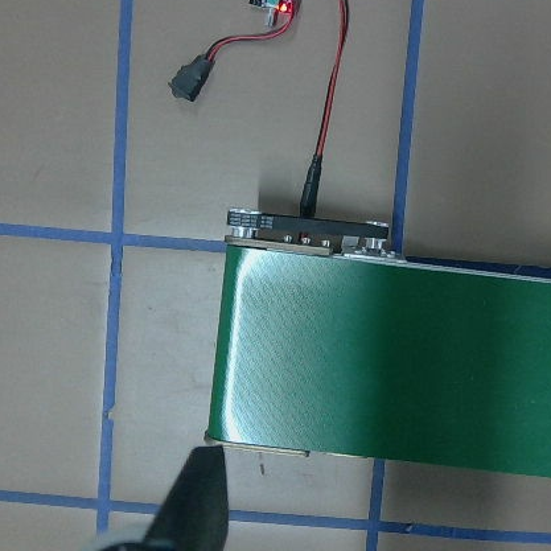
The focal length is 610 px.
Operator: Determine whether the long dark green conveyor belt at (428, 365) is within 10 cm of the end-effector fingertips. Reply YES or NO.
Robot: NO
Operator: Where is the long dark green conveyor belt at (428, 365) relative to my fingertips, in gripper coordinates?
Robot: right: 3.6 cm / down: 7.3 cm / forward: 29.2 cm
